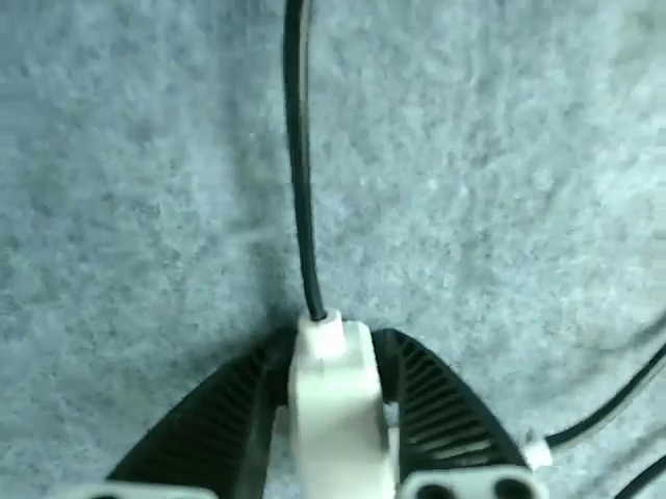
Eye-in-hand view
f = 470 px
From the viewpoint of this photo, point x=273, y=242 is 4 inches away.
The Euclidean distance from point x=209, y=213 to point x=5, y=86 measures 2 inches.
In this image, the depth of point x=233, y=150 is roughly 4 inches.
